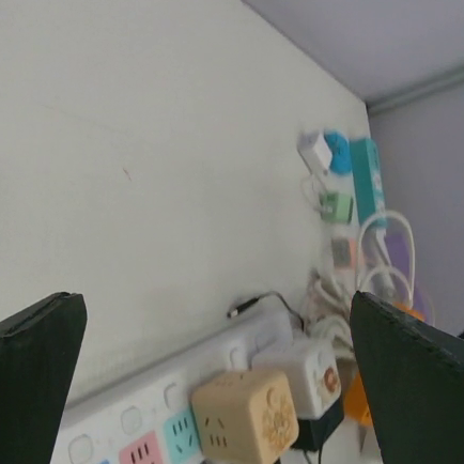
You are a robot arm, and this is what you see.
**Question:** Is the end effector offset to the left relative to the blue outlet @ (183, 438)? Write 1 for yes and 0 for no.
**Answer:** 0

**Question:** Relative to the blue outlet @ (183, 438), where is the beige dragon cube socket @ (242, 404) along the camera's left/right, up/down and forward/back axes? Answer in mm.
**Answer:** Right: 45 millimetres, up: 34 millimetres, back: 21 millimetres.

